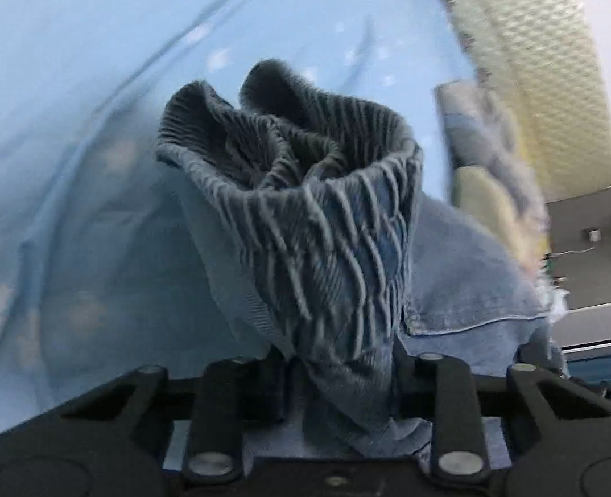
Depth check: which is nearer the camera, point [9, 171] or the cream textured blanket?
Point [9, 171].

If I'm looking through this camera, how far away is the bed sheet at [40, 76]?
9.1 inches.

